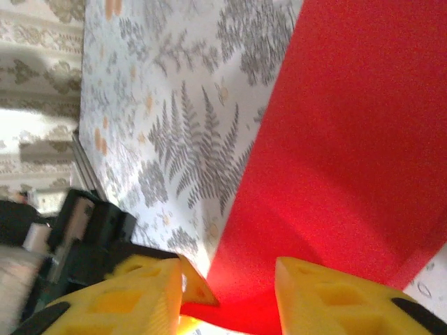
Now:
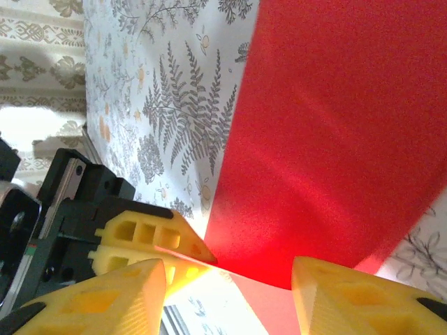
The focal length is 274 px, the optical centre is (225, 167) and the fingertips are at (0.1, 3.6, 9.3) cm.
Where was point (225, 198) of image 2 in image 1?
[232, 241]
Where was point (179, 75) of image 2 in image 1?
[193, 115]
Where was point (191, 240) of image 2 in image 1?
[196, 284]
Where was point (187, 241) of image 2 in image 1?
[192, 285]
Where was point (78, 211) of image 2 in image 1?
[88, 255]
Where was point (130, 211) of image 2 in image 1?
[137, 255]
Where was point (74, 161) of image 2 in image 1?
[83, 201]
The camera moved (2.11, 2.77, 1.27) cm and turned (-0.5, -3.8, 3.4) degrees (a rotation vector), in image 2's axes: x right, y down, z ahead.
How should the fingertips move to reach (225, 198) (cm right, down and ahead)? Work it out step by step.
Same point in image 1: (232, 241)
Lens distortion: small
With the camera's turn undone = (232, 241) rotated by (0.5, 3.8, -3.4) degrees = (255, 238)
Disparity in y = 238 − 198 = 40 px
Pixels from centre = 238 − 167 = 71 px
Depth = (focal length × move down − pixels from centre × move ahead) / disparity = (274 × 2.77 − 71 × 1.27) / 40 = (758.98 − 90.17) / 40 = 668.81 / 40 = 16.7 cm
Right of the camera = (x − centre x) × depth / focal length = (225 − 225) × 16.7 / 274 = 0.0 cm
Down from the camera = (y − centre y) × depth / focal length = (198 − 167) × 16.7 / 274 = 1.9 cm
From the fingertips = (right, down, depth) − fingertips = (0.0, 1.9, 16.7) − (0.1, 3.6, 9.3) = (-0.1, -1.7, 7.4) cm
If I closed now, would that point be between the fingertips? no
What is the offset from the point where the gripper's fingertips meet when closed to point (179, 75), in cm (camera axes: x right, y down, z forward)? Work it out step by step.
Same point in image 1: (193, 115)
Lens distortion: small
With the camera's turn undone = (193, 115) rotated by (0.5, 3.8, -3.4) degrees = (208, 114)
Disparity in y = 114 − 75 = 39 px
Pixels from centre = 114 − 167 = -53 px
Depth = (focal length × move down − pixels from centre × move ahead) / disparity = (274 × 2.77 − (-53) × 1.27) / 39 = (758.98 − (-67.31)) / 39 = 826.29 / 39 = 21.2 cm
Right of the camera = (x − centre x) × depth / focal length = (179 − 225) × 21.2 / 274 = -3.6 cm
Down from the camera = (y − centre y) × depth / focal length = (75 − 167) × 21.2 / 274 = -7.1 cm
From the fingertips = (right, down, depth) − fingertips = (-3.6, -7.1, 21.2) − (0.1, 3.6, 9.3) = (-3.7, -10.7, 11.9) cm
If I closed now, would that point be between the fingertips? no
